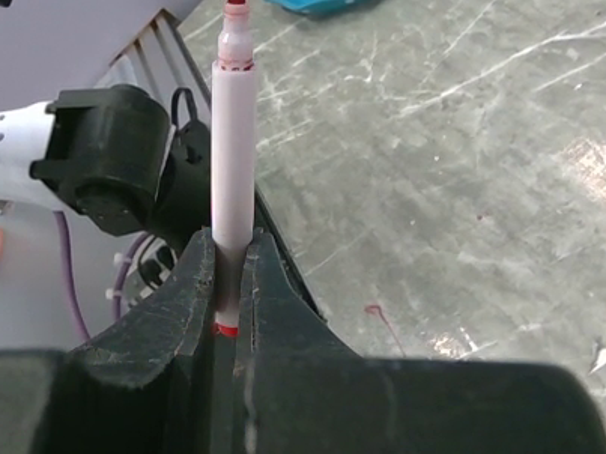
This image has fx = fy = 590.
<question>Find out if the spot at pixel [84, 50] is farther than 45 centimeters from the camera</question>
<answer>yes</answer>
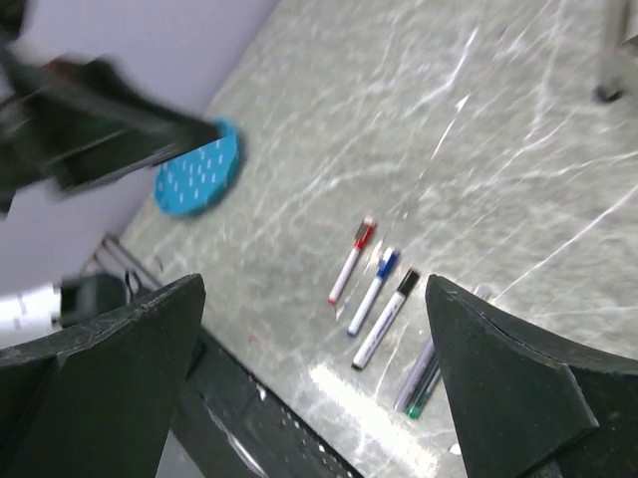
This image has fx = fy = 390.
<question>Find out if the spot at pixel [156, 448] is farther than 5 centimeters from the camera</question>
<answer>yes</answer>
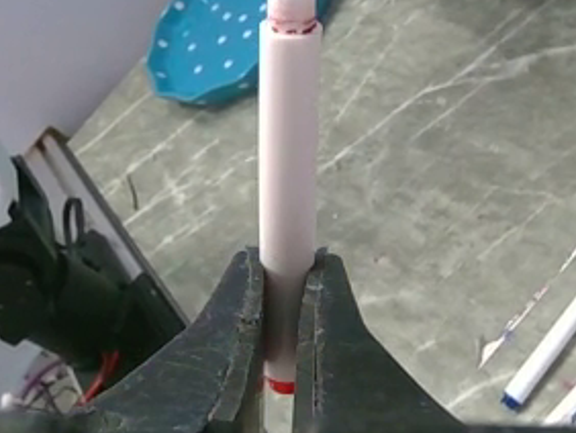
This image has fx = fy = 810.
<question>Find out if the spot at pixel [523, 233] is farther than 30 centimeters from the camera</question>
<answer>yes</answer>
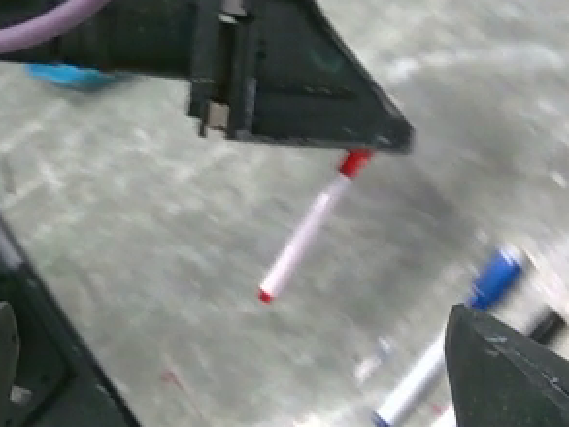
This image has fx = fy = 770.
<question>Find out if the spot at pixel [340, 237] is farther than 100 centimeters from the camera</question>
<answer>no</answer>
